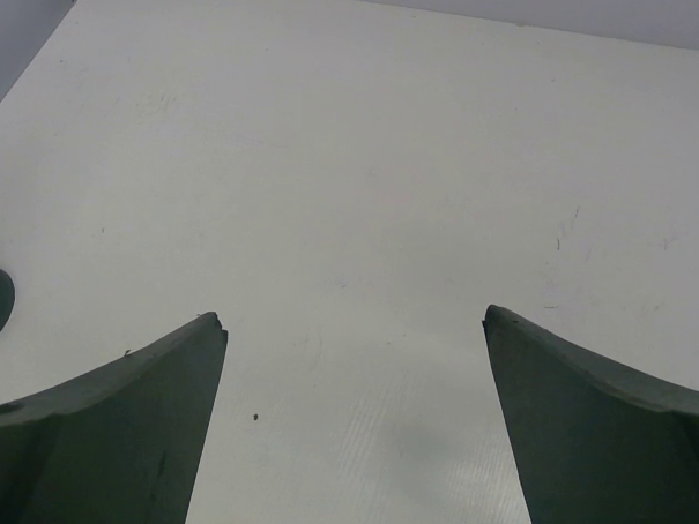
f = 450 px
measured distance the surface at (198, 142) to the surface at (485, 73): 0.372 m
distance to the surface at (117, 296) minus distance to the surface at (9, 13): -0.199 m
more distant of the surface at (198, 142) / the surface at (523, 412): the surface at (198, 142)
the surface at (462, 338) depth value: 0.435 m
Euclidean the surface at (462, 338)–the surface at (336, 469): 0.170 m
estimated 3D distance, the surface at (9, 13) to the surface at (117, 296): 0.544 m
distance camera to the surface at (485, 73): 0.549 m
